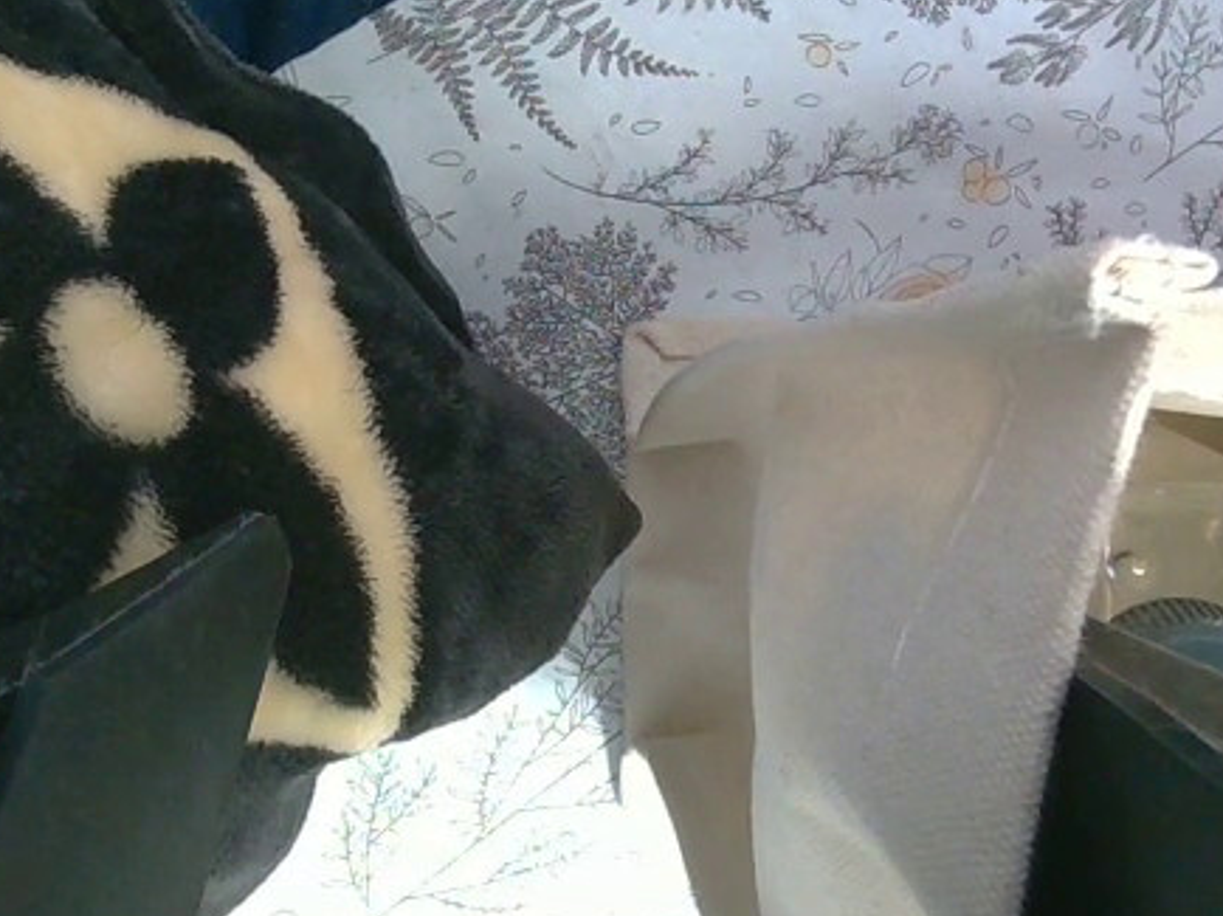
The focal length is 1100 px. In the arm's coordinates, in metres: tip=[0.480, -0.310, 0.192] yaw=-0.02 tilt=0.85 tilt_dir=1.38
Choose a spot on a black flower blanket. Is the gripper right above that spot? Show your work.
Black flower blanket: pixel (57, 291)
Spot straight below the gripper: (517, 491)
Gap right in the picture ≈ -0.069 m
Gap up in the picture ≈ 0.034 m
Picture right, in the arm's axes = (cos(yaw), sin(yaw)) = (cos(-0.02), sin(-0.02)) = (1.000, -0.020)
Picture up, in the arm's axes = (-sin(yaw), cos(yaw)) = (0.020, 1.000)
Move = gap right × picture right + gap up × picture up = -0.069 × (1.000, -0.020) + 0.034 × (0.020, 1.000) = (-0.068, 0.035) m
New position = tip + move = (0.480, -0.310) + (-0.068, 0.035) = (0.412, -0.275) m
Length of the move = √((-0.068)² + 0.035²) = 0.076 m
Lined up (within 0.02 m)? 0.076 ≥ 0.02, so no
